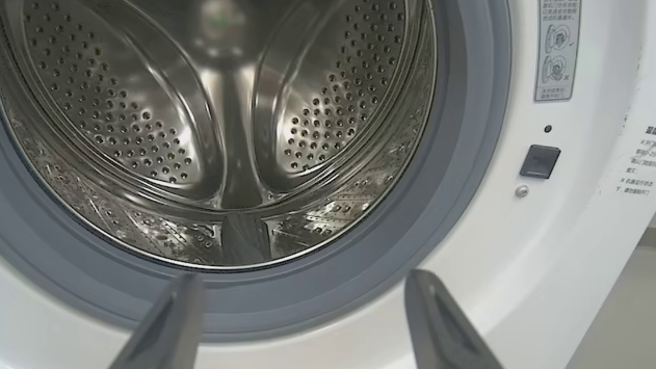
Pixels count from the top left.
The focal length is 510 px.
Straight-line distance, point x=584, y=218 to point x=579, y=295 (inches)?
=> 2.5
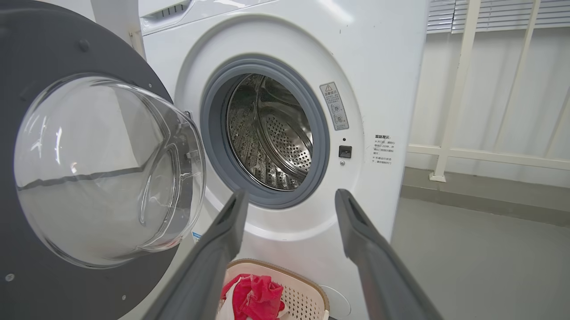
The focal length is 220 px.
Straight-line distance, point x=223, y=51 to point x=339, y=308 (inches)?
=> 25.7
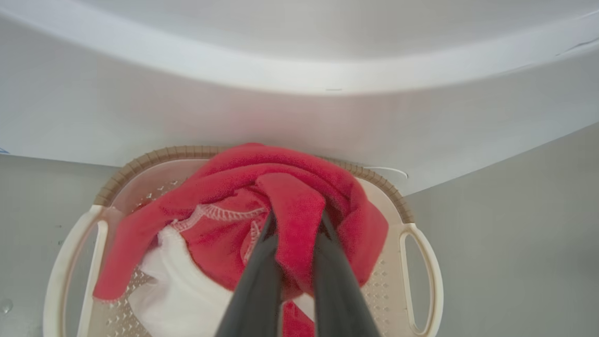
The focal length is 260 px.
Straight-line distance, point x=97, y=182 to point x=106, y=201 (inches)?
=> 5.6
